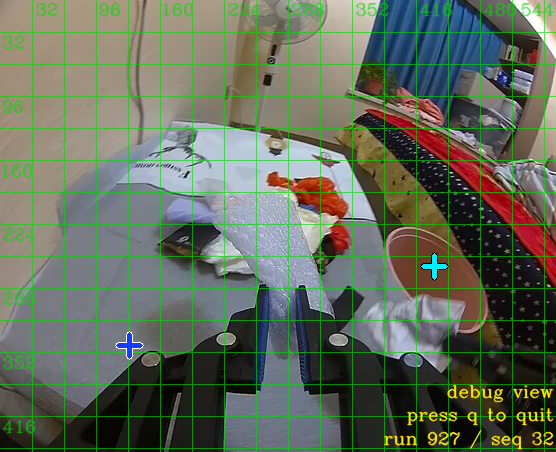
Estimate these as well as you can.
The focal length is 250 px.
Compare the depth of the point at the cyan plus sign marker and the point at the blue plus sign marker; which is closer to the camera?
the point at the blue plus sign marker
